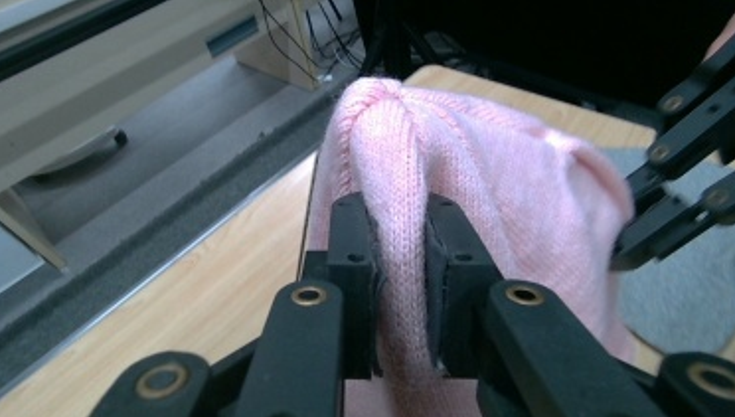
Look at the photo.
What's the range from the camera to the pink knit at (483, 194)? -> About 11.5 centimetres
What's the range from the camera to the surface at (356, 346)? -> About 8.0 centimetres
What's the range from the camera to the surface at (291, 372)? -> About 5.5 centimetres
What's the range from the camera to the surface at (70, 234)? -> About 144.8 centimetres
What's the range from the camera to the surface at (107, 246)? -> About 138.6 centimetres
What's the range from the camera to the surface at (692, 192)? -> About 48.9 centimetres
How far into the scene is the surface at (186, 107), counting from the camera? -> About 188.0 centimetres
